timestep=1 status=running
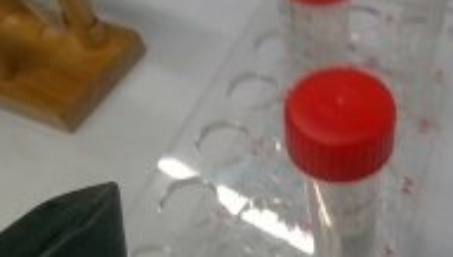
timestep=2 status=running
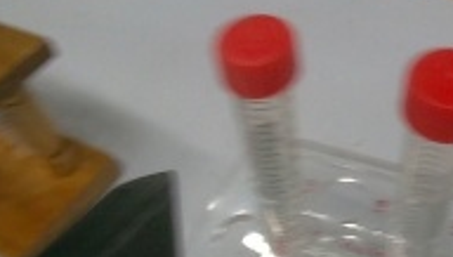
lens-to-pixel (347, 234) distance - 22.9 cm
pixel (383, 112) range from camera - 27.7 cm
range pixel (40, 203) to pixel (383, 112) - 17.9 cm
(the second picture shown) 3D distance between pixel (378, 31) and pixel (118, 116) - 16.8 cm
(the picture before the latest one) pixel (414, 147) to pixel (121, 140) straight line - 16.3 cm
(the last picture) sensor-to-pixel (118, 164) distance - 27.5 cm
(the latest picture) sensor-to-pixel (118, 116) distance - 31.2 cm
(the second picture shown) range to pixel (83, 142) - 28.0 cm
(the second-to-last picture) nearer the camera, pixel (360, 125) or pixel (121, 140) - pixel (360, 125)
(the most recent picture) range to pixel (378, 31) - 32.5 cm
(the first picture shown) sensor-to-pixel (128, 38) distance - 30.0 cm
